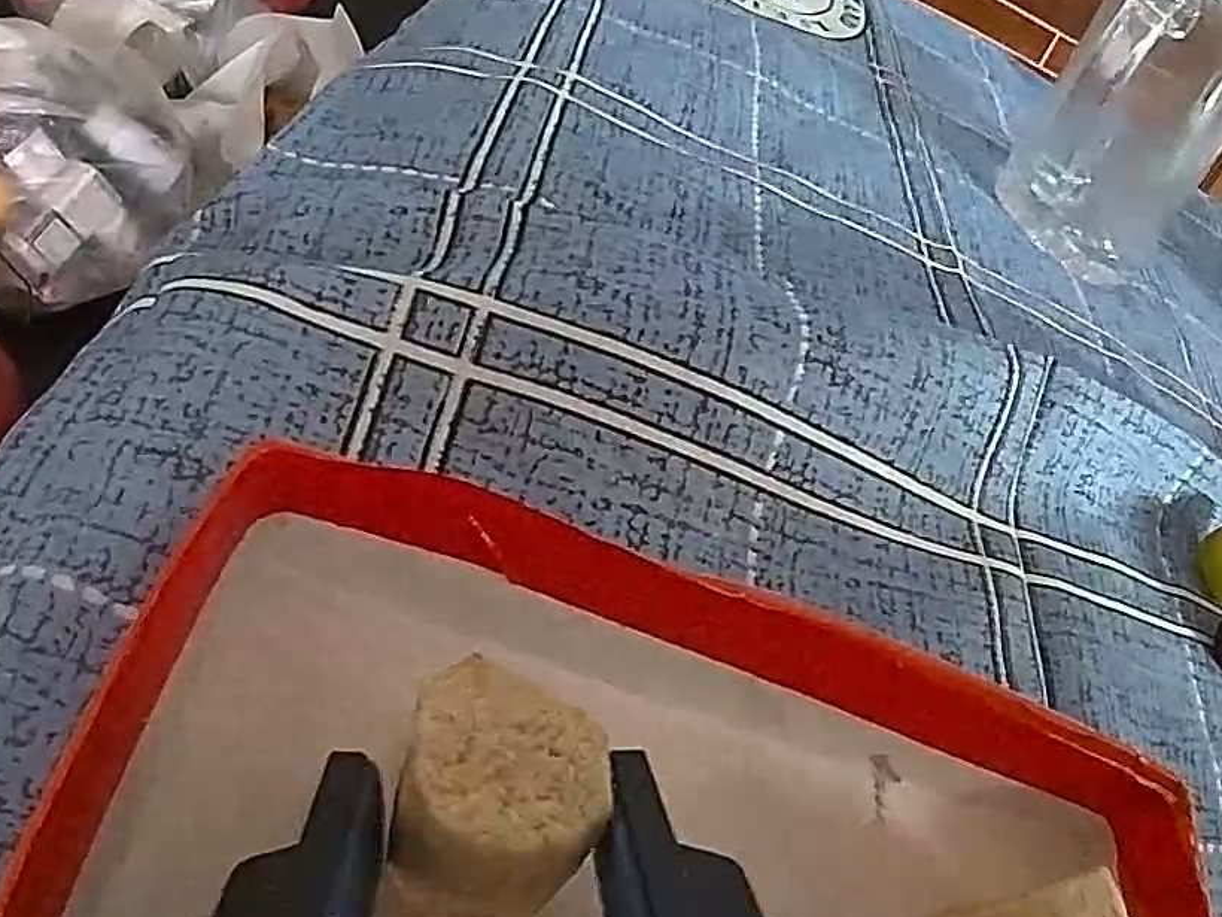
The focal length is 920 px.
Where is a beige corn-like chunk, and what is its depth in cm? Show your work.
Position in the image: (498, 811)
Edges: (398, 776), (604, 826)
Size in pixels = sqrt((604 - 398)**2 + (826 - 776)**2) = 212 px
Real size ~ 2.5 cm
Distance = focal length * real size / size in pixels = 920 * 2.5 / 212 = 10.8 cm
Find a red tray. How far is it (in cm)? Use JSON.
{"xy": [808, 616], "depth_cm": 14.3}
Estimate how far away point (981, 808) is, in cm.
15.9
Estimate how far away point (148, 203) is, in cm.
57.5
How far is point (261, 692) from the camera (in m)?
0.131
